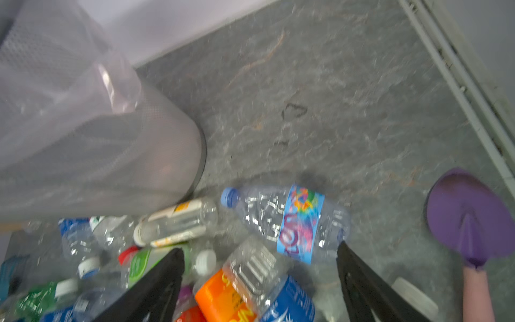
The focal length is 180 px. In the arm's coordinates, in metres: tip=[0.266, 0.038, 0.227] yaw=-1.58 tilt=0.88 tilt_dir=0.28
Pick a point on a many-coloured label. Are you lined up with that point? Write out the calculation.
Many-coloured label: pixel (301, 223)
Where the gripper would land if it went straight down: (295, 242)
Offset right in the image ≈ 0.009 m
Offset up in the image ≈ 0.019 m
Image right, in the arm's axes = (cos(yaw), sin(yaw)) = (cos(-1.58), sin(-1.58)) = (-0.009, -1.000)
Image up, in the arm's axes = (-sin(yaw), cos(yaw)) = (1.000, -0.009)
Move = offset right × image right + offset up × image up = 0.009 × (-0.009, -1.000) + 0.019 × (1.000, -0.009) = (0.019, -0.009) m
Goal = tip + move = (0.266, 0.038) + (0.019, -0.009) = (0.285, 0.029) m
Distance to move = √(0.019² + (-0.009)²) = 0.021 m
Lined up (within 0.02 m)? 0.021 ≥ 0.02, so no
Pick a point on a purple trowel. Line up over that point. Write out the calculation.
Purple trowel: pixel (471, 220)
Where the gripper would land if it went straight down: (295, 242)
Offset right in the image ≈ 0.198 m
Offset up in the image ≈ 0.020 m
Image right, in the arm's axes = (cos(yaw), sin(yaw)) = (cos(-1.58), sin(-1.58)) = (-0.009, -1.000)
Image up, in the arm's axes = (-sin(yaw), cos(yaw)) = (1.000, -0.009)
Move = offset right × image right + offset up × image up = 0.198 × (-0.009, -1.000) + 0.020 × (1.000, -0.009) = (0.018, -0.198) m
Goal = tip + move = (0.266, 0.038) + (0.018, -0.198) = (0.284, -0.160) m
Distance to move = √(0.018² + (-0.198)²) = 0.199 m
Already lined up (within 0.02 m)? 0.199 ≥ 0.02, so no
